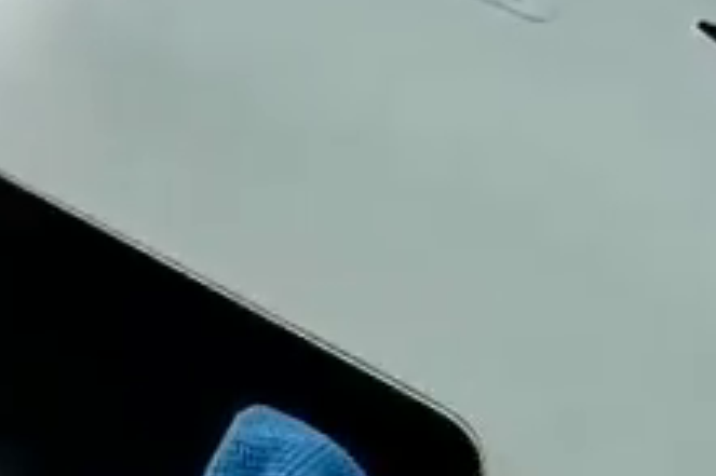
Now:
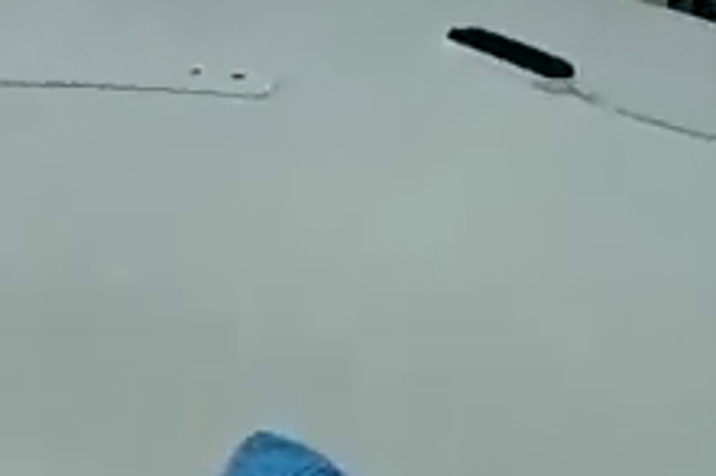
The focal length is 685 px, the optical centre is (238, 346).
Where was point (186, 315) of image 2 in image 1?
[489, 198]
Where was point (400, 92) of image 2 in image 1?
[659, 60]
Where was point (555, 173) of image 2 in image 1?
out of view
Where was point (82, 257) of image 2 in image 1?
[373, 109]
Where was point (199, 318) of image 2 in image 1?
[502, 205]
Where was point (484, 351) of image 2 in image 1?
out of view
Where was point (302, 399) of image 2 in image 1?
[606, 316]
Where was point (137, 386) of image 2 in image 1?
[446, 253]
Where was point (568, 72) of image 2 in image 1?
out of view
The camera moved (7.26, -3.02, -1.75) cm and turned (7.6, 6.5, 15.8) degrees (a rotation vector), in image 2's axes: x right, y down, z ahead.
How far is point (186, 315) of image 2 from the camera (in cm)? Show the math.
Same point in image 1: (489, 198)
Lens distortion: too large to triangulate
Depth by eye ≈ 27.1 cm
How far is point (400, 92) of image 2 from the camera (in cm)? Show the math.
Same point in image 1: (659, 60)
Lens distortion: too large to triangulate
Depth by eye ≈ 44.3 cm
